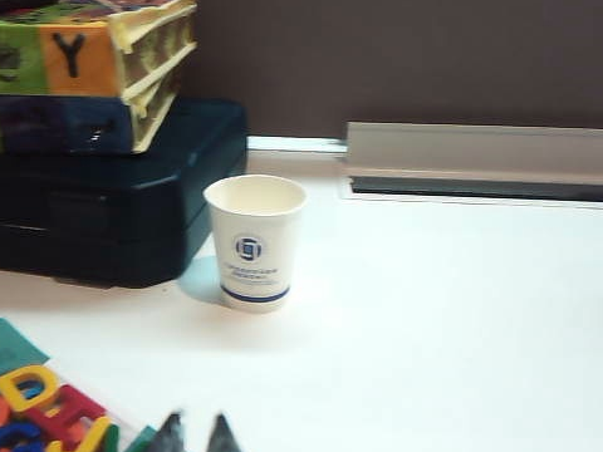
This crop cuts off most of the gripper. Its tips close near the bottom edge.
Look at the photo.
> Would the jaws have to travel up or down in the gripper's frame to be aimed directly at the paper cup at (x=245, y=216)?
down
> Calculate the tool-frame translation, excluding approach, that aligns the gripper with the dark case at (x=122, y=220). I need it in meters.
0.090 to the left, 0.133 down
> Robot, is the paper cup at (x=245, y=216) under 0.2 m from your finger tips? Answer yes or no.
no
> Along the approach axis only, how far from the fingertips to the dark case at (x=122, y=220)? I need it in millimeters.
299
